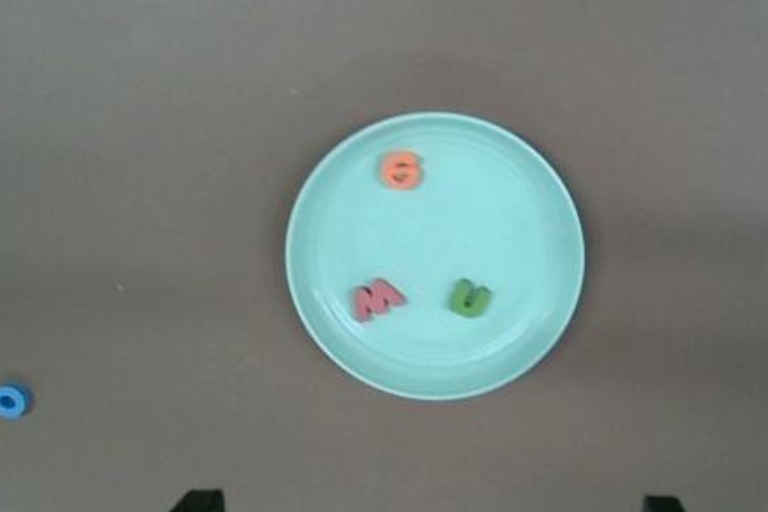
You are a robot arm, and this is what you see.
the blue plate seen at column 484, row 217 width across (metres)	0.20
